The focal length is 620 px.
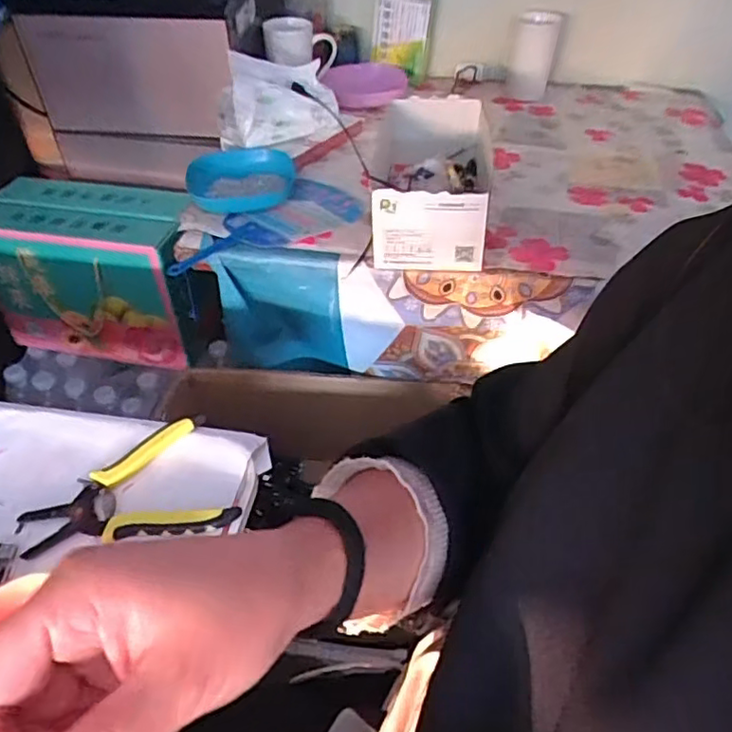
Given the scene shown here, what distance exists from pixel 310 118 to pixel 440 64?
0.391 m

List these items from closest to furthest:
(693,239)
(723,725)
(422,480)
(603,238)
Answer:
(723,725) → (693,239) → (422,480) → (603,238)

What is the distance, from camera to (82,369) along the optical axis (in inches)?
41.28

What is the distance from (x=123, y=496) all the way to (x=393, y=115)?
1.869 ft

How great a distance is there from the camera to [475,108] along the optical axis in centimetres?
81.6

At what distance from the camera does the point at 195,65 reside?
2.599ft

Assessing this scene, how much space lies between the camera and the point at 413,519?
0.992 ft

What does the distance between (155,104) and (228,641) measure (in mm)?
834

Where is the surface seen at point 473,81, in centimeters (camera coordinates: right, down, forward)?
(19.0, -50.4, 109.5)

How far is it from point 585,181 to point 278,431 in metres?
0.549

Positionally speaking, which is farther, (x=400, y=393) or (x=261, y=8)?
(x=261, y=8)

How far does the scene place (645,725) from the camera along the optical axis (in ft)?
0.662

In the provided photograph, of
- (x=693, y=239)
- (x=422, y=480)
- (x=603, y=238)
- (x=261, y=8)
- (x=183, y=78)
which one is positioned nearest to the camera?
(x=693, y=239)

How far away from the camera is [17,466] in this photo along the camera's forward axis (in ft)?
1.731

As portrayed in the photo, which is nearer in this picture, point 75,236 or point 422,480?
point 422,480

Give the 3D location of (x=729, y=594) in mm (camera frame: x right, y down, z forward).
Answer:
(118, 74, 201)

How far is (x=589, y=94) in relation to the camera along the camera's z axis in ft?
3.391

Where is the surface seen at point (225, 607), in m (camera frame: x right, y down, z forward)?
(-0.048, 0.083, 0.213)

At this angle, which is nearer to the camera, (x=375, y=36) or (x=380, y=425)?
(x=380, y=425)

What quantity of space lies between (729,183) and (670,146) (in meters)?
0.108

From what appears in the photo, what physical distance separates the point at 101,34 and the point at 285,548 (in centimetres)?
80.6

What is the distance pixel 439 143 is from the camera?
33.80 inches

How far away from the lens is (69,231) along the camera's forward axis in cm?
87.0
